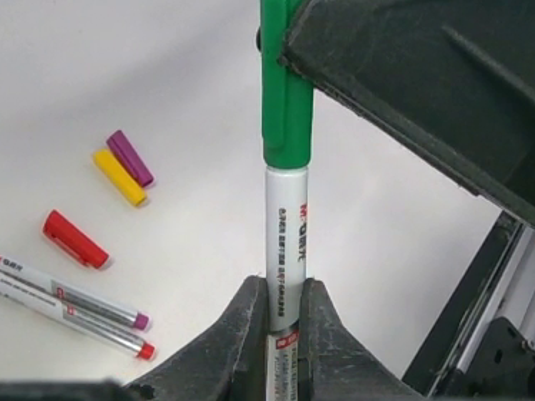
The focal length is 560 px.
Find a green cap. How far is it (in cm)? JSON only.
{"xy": [283, 73], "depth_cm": 11.8}
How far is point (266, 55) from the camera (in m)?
0.117
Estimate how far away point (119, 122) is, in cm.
38.9
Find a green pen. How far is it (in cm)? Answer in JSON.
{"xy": [286, 245], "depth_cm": 13.6}
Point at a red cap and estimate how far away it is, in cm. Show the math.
Pixel: (75, 239)
Opposite edges: (46, 218), (104, 267)
Size in pixels = √((104 − 46)² + (267 − 218)²) = 76 px
Real size ≈ 4.3 cm
Distance = focal length × real size ÷ size in pixels = 560 × 4.3 ÷ 76 = 31.7 cm
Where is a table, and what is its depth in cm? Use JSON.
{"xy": [0, 23], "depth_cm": 37.3}
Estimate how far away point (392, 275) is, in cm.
46.9
